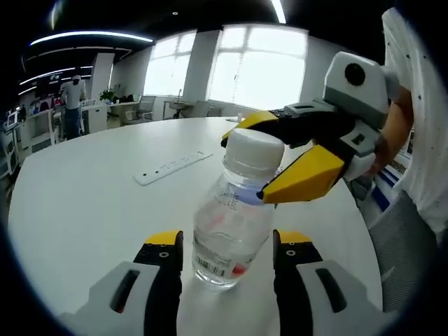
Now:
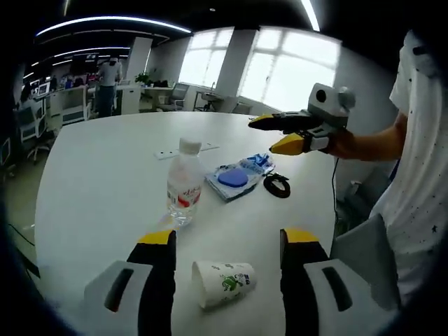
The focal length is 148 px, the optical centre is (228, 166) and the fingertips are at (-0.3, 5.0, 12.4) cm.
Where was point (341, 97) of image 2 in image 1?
[385, 78]
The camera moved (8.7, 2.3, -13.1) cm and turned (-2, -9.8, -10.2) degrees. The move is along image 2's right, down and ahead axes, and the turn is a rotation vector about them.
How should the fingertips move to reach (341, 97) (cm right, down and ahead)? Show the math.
Same point in image 1: (385, 78)
Lens distortion: too large to triangulate
Depth by eye ≈ 17.4 cm
Right of the camera ≈ 19.3 cm
Down from the camera ≈ -11.7 cm
From the fingertips = (right, down, depth) − fingertips = (19.3, -11.7, 17.4) − (-0.3, 5.0, 12.4) = (19.6, -16.7, 5.0) cm
Between the fingers? no
